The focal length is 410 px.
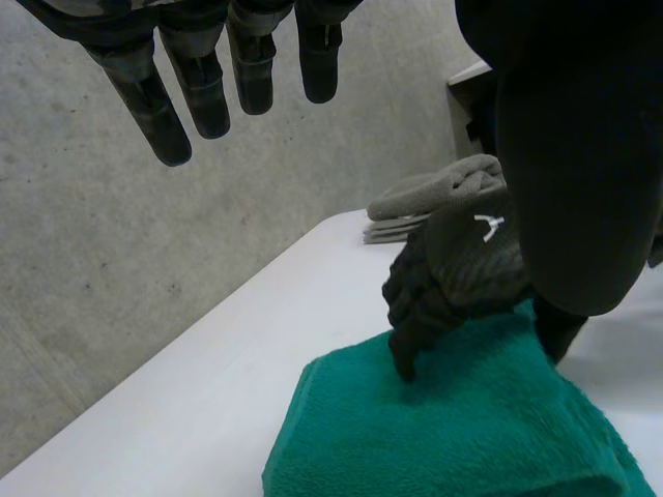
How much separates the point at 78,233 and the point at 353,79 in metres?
0.852

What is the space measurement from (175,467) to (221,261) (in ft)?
1.466

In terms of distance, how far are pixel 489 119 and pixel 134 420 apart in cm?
168.4

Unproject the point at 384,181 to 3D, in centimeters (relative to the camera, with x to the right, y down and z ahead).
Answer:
(15.9, -21.4, 123.9)

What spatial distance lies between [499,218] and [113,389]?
2.023ft

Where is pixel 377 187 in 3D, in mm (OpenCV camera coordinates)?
(134, -190, 1208)

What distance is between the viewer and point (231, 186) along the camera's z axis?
819 mm

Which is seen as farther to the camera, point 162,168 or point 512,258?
point 162,168

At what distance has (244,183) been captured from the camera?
844mm

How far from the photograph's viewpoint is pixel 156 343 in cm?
67.7

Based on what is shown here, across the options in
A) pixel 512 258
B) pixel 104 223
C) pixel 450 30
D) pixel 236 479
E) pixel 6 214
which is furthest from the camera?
pixel 450 30

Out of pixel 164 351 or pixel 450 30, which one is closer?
pixel 164 351

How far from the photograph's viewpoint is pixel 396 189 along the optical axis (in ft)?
2.376

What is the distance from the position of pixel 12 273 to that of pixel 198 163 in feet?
1.140

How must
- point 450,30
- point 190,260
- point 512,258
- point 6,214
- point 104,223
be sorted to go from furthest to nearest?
point 450,30, point 190,260, point 104,223, point 6,214, point 512,258

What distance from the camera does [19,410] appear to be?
53.2 centimetres

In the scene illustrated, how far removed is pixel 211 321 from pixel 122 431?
23.8 centimetres

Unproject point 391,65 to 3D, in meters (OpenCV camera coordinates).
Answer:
(0.192, -0.611, 1.326)

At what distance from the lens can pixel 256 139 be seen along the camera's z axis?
878mm

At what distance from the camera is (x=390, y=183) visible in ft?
4.130

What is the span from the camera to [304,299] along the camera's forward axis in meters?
0.618

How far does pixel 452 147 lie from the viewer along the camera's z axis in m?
1.641

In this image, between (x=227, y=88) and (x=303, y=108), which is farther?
(x=303, y=108)
